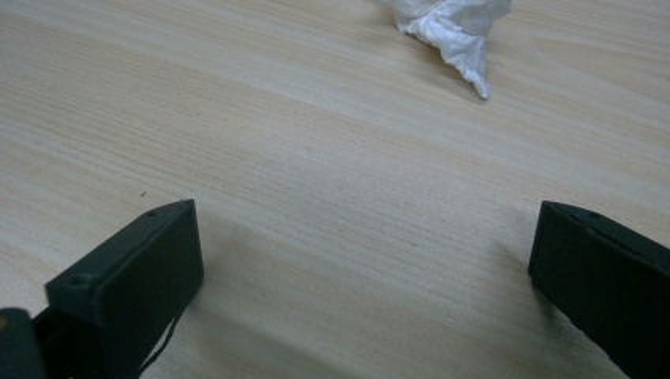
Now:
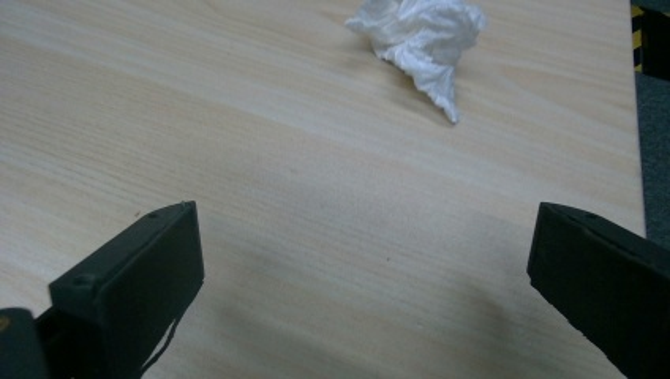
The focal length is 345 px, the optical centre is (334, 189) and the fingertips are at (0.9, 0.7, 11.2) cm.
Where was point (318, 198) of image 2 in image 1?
[336, 178]
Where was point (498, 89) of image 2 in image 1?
[533, 63]
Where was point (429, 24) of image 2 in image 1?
out of view
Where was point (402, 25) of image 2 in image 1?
out of view
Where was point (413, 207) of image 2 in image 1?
[441, 189]
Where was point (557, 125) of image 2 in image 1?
[600, 102]
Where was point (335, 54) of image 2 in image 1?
[355, 29]
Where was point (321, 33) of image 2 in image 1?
[340, 7]
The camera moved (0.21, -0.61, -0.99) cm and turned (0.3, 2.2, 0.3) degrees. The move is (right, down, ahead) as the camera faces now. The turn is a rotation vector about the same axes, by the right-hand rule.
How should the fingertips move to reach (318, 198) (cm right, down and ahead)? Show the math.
In image 1: (336, 178)
Lens distortion: small
With the camera's turn undone = (336, 178) rotated by (-0.3, -2.2, -0.3) degrees = (323, 180)
Shift in y = 180 - 198 = -18 px
Pixels from centre = 180 - 189 = -9 px
Depth = (focal length · move down - pixels from centre · move ahead) / shift = (345 · (-0.61) - (-9) · (-0.99)) / (-18) = (-210.45 - 8.91) / (-18) = -219.36 / (-18) = 12.2 cm
Right of the camera = (x - centre x) · depth / focal length = (318 - 334) · 12.2 / 345 = -0.6 cm
Down from the camera = (y - centre y) · depth / focal length = (198 - 189) · 12.2 / 345 = 0.3 cm
From the fingertips = (right, down, depth) - fingertips = (-0.6, 0.3, 12.2) - (0.9, 0.7, 11.2) = (-1.5, -0.4, 1.0) cm
Between the fingers? maybe
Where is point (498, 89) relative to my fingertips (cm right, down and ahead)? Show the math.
In image 1: (533, 63)
Lens distortion: small
With the camera's turn undone = (533, 63) rotated by (-0.3, -2.2, -0.3) degrees = (515, 67)
Shift in y = 67 - 89 = -22 px
Pixels from centre = 67 - 189 = -122 px
Depth = (focal length · move down - pixels from centre · move ahead) / shift = (345 · (-0.61) - (-122) · (-0.99)) / (-22) = (-210.45 - 120.78) / (-22) = -331.23 / (-22) = 15.1 cm
Right of the camera = (x - centre x) · depth / focal length = (498 - 334) · 15.1 / 345 = 7.2 cm
Down from the camera = (y - centre y) · depth / focal length = (89 - 189) · 15.1 / 345 = -4.4 cm
From the fingertips = (right, down, depth) - fingertips = (7.2, -4.4, 15.1) - (0.9, 0.7, 11.2) = (6.3, -5.1, 3.9) cm
Between the fingers? no
